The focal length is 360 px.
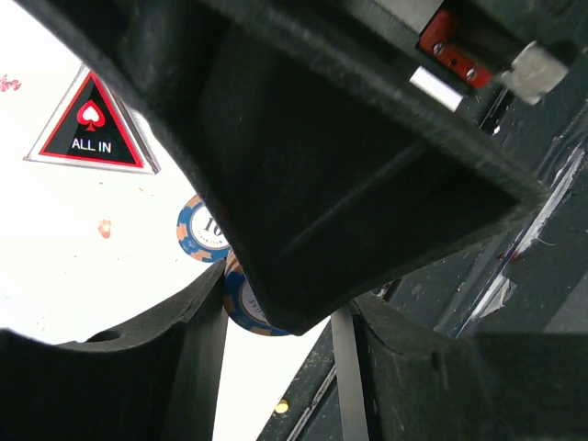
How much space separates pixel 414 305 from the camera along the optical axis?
0.841 ft

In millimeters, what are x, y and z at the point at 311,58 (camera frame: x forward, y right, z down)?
(45, 2, -21)

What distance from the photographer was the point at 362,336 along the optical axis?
77mm

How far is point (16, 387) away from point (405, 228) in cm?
6.5

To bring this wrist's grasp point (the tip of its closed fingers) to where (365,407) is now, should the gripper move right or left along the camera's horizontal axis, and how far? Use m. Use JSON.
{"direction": "right", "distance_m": 0.020}

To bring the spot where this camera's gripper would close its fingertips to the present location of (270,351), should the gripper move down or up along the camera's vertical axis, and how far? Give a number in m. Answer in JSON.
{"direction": "down", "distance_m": 0.071}

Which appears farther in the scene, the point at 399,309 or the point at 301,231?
the point at 399,309

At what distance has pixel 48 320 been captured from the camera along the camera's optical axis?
0.749ft

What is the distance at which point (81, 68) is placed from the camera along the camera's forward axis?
19.1 cm

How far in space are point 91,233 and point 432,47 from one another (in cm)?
21.5

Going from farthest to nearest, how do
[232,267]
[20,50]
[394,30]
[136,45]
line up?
[20,50] → [232,267] → [394,30] → [136,45]

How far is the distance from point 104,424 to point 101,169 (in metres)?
0.182

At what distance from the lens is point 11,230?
21.3 cm

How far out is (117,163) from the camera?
203mm

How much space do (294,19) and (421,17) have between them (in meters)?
0.040

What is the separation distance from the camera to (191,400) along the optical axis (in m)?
0.089

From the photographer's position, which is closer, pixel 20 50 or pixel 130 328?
pixel 130 328

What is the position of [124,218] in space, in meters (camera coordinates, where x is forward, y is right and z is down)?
(0.218, -0.105, -0.004)

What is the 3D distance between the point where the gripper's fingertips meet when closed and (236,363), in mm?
137

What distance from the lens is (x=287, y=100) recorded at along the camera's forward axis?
60mm

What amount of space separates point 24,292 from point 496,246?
31.4 centimetres

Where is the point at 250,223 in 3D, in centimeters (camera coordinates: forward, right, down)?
(7.7, -1.0, 0.0)

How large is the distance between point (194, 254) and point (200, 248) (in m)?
0.017

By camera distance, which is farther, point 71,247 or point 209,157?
point 71,247

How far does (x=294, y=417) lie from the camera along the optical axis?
27.6 centimetres

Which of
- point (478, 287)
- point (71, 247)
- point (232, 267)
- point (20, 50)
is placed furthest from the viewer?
point (478, 287)

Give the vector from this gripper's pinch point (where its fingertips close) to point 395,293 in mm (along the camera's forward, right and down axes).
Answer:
(104, 76, 30)
